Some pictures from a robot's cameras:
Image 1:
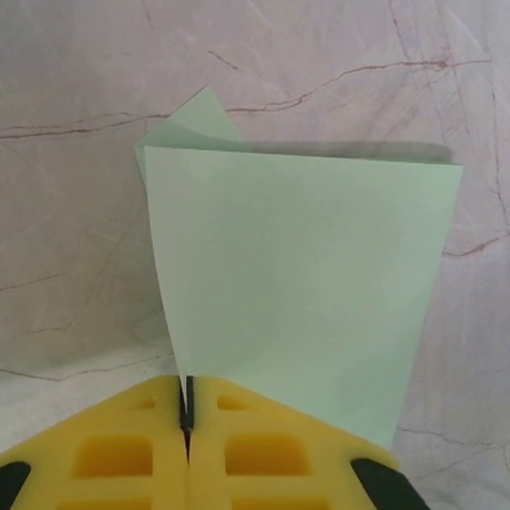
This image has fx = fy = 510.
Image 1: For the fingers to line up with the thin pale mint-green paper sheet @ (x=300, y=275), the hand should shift 2.5cm to the right.
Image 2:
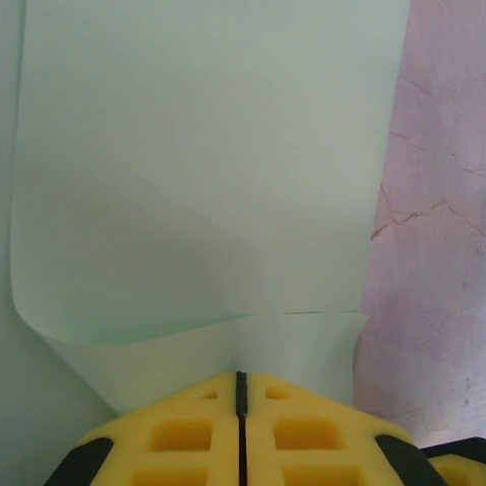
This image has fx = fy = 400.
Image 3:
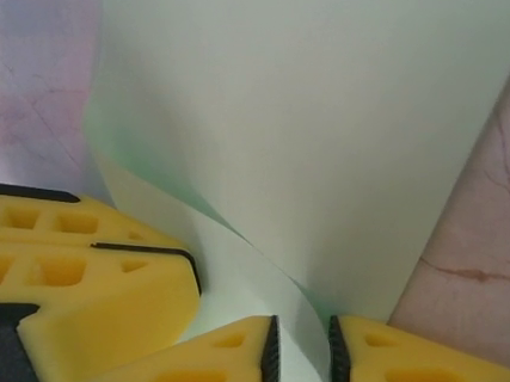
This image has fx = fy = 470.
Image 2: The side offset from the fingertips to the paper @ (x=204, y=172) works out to 0.8cm to the left.
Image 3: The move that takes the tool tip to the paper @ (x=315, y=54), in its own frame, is 0.2cm to the right, 5.3cm up and 1.5cm forward.
